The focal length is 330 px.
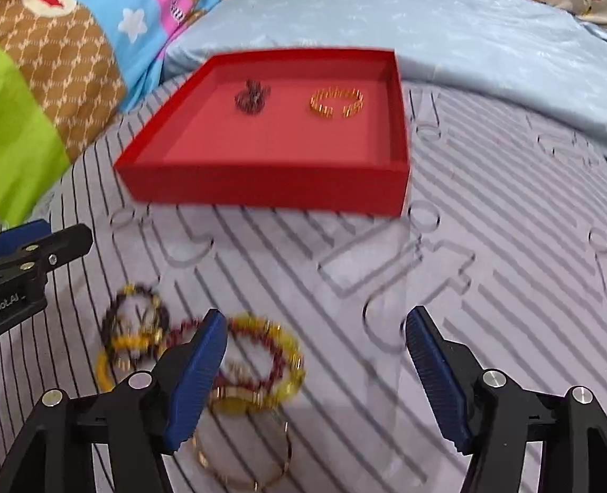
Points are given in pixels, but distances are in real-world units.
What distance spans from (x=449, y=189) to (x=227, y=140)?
0.223 meters

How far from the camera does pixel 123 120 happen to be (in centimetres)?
39.1

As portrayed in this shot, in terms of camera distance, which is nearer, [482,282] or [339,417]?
[339,417]

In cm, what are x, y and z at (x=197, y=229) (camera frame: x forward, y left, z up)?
(25.3, 8.5, 1.3)

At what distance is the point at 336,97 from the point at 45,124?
379 millimetres

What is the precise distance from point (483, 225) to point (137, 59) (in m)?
0.529

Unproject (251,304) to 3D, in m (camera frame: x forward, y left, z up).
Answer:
(0.211, 0.034, -0.038)

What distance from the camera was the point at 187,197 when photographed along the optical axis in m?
0.261

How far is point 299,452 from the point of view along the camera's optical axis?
6.10 inches

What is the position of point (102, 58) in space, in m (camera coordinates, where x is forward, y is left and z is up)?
(0.344, 0.289, 0.262)

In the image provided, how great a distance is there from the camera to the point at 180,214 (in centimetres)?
26.5

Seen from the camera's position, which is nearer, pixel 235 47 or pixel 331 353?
pixel 331 353

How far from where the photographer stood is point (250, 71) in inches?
15.31

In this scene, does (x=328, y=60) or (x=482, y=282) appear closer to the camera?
(x=482, y=282)

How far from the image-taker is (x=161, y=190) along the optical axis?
10.15 inches

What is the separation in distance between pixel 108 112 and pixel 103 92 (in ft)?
0.105

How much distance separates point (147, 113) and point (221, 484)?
436 mm

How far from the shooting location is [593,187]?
0.793ft

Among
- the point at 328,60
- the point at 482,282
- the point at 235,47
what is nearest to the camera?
the point at 482,282

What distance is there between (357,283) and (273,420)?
102 millimetres

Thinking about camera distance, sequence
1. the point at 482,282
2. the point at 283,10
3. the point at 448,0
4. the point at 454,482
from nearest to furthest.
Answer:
the point at 454,482 → the point at 482,282 → the point at 283,10 → the point at 448,0

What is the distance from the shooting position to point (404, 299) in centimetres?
20.1

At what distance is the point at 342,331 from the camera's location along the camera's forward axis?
19.4 centimetres
